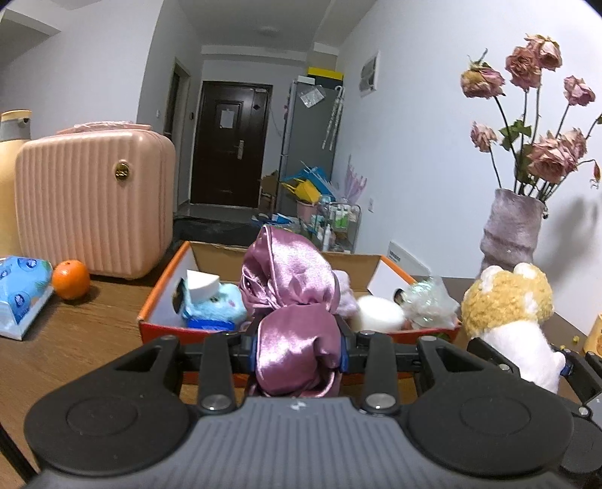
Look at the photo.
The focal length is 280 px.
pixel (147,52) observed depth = 1844 mm
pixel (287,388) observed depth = 98 mm
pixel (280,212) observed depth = 3066 mm
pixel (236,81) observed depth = 3937 mm
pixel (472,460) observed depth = 34 mm
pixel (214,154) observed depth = 4358 mm
